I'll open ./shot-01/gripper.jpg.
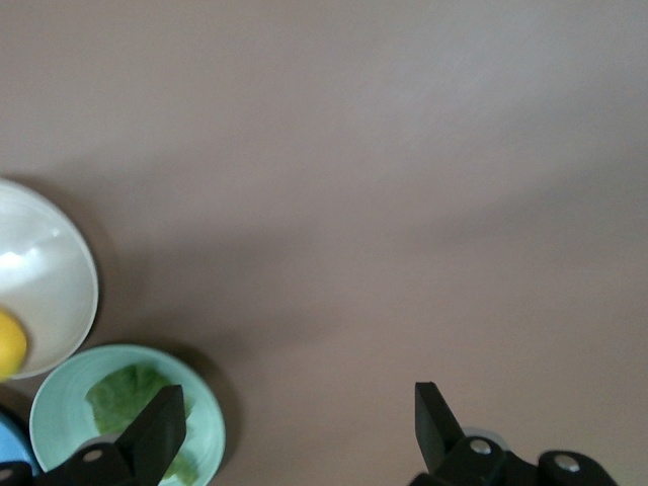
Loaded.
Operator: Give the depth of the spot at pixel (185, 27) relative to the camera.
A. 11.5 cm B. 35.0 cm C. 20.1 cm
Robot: B. 35.0 cm
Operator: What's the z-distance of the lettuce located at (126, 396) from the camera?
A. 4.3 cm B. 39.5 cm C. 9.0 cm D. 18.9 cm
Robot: B. 39.5 cm
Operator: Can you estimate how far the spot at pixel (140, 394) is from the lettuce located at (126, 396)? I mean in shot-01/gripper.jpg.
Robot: 1.5 cm.
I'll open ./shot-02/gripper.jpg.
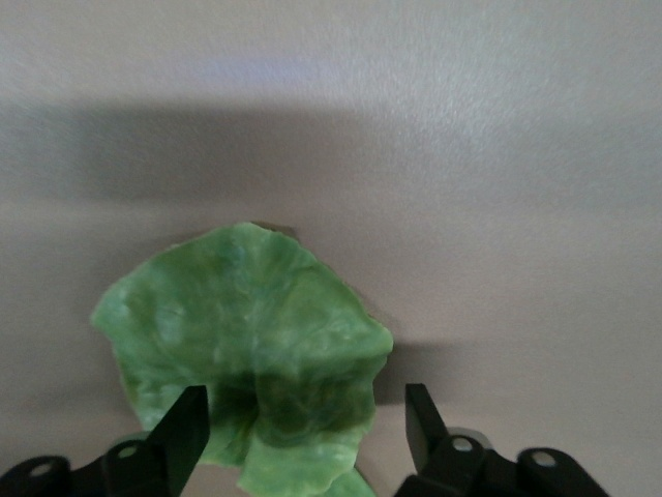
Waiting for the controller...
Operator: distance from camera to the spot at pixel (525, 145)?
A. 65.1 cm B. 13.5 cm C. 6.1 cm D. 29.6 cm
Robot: B. 13.5 cm
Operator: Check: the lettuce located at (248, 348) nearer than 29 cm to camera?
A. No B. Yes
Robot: B. Yes
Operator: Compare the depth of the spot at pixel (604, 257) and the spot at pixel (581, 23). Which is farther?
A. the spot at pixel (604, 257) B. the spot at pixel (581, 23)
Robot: A. the spot at pixel (604, 257)
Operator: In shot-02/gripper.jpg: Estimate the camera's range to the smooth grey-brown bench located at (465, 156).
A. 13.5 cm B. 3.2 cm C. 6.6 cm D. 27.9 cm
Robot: A. 13.5 cm
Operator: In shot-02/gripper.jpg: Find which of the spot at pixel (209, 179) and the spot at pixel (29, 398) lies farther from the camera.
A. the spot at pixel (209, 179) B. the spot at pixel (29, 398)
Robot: B. the spot at pixel (29, 398)
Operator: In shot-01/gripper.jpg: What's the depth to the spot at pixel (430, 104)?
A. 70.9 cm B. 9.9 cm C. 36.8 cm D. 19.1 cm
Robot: C. 36.8 cm
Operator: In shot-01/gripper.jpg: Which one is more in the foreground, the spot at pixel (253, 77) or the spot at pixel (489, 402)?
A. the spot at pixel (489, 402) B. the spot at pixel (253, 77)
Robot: B. the spot at pixel (253, 77)
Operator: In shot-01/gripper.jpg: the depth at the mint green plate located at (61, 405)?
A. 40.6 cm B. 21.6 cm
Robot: A. 40.6 cm
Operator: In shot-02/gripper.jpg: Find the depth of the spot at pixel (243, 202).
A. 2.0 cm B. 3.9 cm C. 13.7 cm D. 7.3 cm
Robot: C. 13.7 cm
